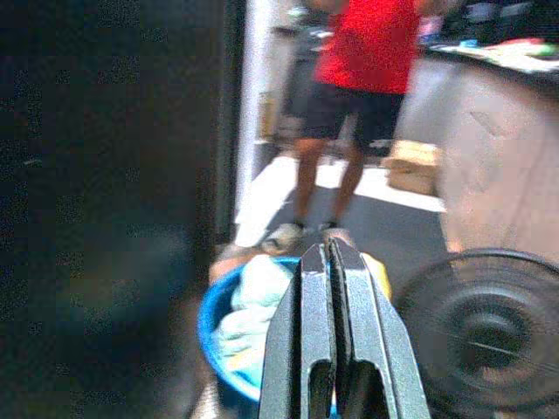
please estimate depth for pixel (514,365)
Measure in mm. 593 mm
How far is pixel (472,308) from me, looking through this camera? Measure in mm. 606 mm
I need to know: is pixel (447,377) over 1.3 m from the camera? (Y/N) N
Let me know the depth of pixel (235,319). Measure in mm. 550 mm
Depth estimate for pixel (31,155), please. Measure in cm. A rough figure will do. 25 cm
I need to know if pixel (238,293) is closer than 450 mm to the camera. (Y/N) N
